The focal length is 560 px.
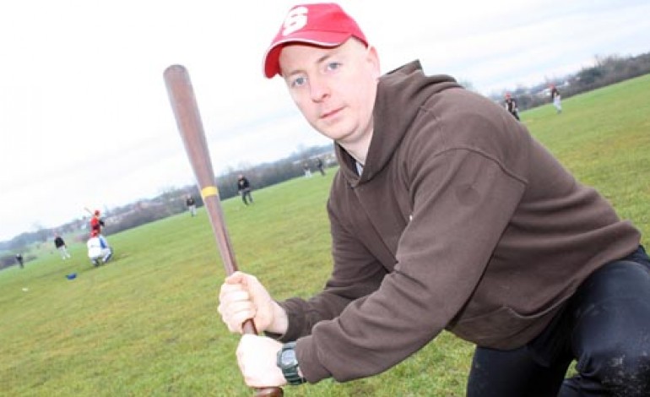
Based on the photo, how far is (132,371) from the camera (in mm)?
8109

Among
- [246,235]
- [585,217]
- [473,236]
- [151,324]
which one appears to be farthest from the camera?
[246,235]

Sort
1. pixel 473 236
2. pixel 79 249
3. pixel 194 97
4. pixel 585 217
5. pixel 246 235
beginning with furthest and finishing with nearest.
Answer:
pixel 79 249 > pixel 246 235 > pixel 194 97 > pixel 585 217 > pixel 473 236

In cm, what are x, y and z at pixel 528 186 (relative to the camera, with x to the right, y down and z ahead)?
(78, -5, 215)

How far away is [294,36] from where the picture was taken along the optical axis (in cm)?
212

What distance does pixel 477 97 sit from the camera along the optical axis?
2.03 meters

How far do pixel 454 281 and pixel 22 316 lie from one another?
776 inches

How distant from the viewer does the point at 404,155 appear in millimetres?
2100

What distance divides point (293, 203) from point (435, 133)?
1082 inches

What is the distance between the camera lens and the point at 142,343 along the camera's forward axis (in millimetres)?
9688

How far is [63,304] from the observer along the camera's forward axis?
17.6 meters

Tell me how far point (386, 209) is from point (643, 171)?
10359 millimetres

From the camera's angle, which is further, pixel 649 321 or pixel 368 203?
pixel 368 203

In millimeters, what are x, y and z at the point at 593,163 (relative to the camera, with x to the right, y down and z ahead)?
(6536, -854, 13688)

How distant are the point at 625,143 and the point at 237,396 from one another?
44.6 feet

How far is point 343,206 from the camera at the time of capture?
2820 millimetres

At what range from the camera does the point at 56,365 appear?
10.2m

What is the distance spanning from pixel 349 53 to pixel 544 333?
59.4 inches

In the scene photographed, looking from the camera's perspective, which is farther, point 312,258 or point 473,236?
point 312,258

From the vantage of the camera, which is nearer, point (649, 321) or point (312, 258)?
point (649, 321)

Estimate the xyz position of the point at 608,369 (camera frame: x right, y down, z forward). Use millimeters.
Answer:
(1044, 630, 2068)

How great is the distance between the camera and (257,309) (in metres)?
2.46

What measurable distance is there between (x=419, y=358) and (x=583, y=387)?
9.36ft
